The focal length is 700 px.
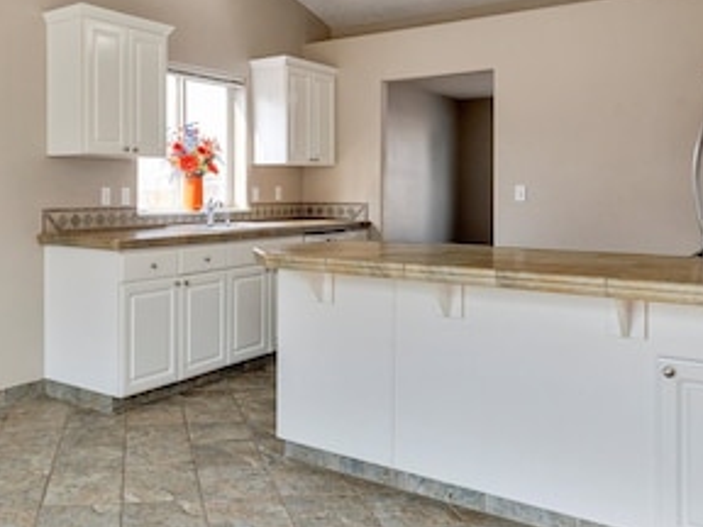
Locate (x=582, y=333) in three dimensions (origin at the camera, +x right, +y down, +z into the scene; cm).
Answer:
(73, 22, 259)

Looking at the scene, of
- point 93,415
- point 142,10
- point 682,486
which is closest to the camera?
point 682,486

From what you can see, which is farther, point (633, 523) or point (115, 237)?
point (115, 237)

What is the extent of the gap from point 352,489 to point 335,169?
376 centimetres

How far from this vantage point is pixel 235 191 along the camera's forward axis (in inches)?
219

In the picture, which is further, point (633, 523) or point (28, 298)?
point (28, 298)

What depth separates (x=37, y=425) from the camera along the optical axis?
346 centimetres

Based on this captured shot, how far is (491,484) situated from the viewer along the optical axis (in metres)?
2.80

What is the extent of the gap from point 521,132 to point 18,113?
3619mm

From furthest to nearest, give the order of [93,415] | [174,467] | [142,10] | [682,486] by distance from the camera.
[142,10] > [93,415] > [174,467] > [682,486]

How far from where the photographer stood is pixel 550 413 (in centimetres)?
267

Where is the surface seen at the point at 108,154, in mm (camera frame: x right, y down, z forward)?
(-1442, -640, 3938)

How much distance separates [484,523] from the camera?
2.77 meters

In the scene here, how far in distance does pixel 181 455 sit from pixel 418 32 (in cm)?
400

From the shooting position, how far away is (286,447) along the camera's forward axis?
3.23 meters

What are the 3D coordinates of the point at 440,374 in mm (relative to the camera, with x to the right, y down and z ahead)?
(304, 406, 2833)

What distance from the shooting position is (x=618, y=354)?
8.37 ft

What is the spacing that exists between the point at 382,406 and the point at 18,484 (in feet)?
4.99

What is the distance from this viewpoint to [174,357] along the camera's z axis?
402cm

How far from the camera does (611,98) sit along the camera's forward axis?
523 centimetres

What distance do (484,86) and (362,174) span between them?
2036 mm

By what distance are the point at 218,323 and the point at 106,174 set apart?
1.19 metres

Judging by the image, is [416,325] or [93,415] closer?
[416,325]
